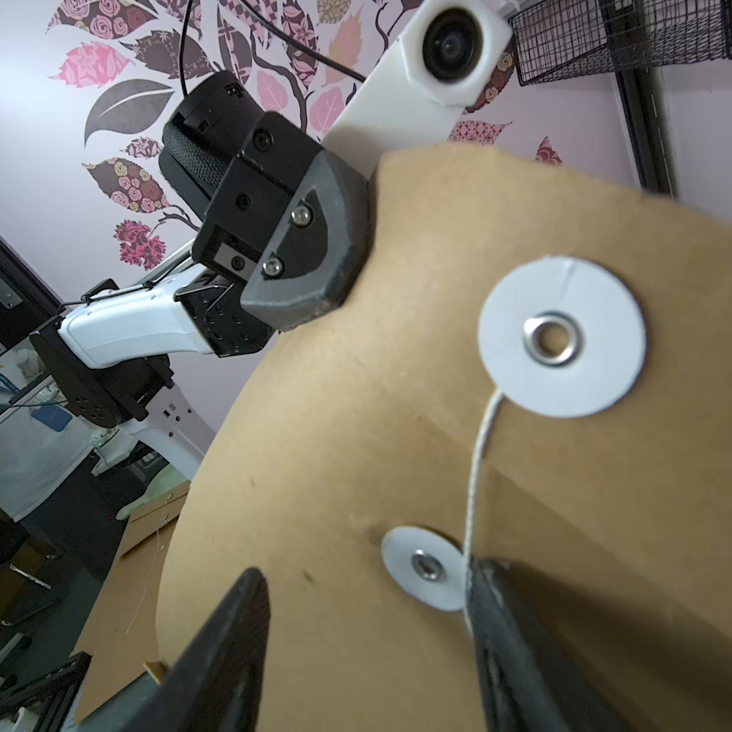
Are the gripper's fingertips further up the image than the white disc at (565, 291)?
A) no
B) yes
A
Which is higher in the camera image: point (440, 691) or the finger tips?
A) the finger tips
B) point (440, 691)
A
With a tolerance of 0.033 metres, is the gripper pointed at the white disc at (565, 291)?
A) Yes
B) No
B
